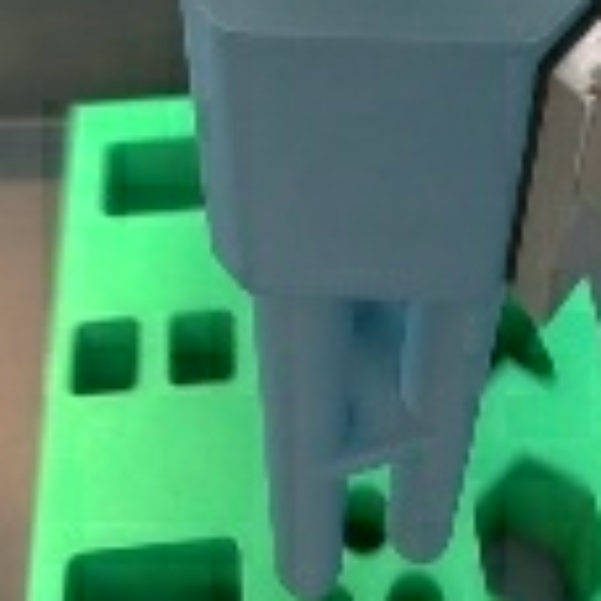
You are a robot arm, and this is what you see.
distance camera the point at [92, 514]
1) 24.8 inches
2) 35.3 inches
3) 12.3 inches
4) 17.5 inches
3
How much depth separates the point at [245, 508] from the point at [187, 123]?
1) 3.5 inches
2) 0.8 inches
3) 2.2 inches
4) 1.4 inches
1
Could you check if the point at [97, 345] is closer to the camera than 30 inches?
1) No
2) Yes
2
